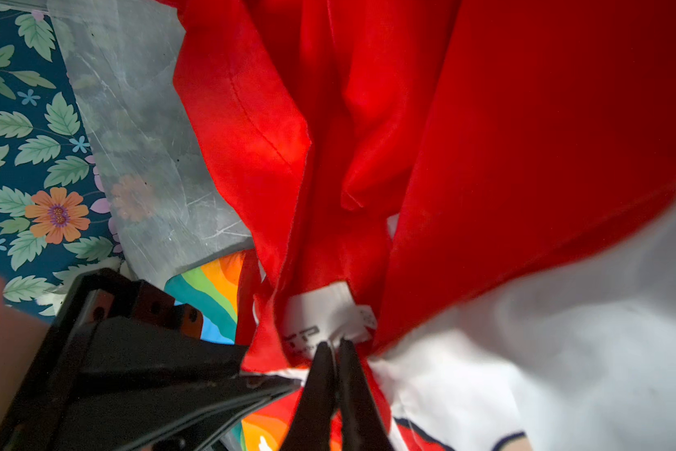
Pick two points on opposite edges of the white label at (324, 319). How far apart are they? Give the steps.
Real size ≈ 3.3 cm
Edge pixels: (282, 334), (367, 306)
Apparent size = √((367 − 282)² + (334 − 306)²) = 89 px
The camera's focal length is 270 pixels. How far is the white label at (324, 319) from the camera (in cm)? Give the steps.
Depth = focal length × real size ÷ apparent size = 270 × 3.3 ÷ 89 = 10.0 cm
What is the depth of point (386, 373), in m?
0.094
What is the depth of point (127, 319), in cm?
11.2
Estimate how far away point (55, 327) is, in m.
0.113
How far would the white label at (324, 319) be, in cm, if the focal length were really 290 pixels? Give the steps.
Depth = focal length × real size ÷ apparent size = 290 × 3.3 ÷ 89 = 10.8 cm
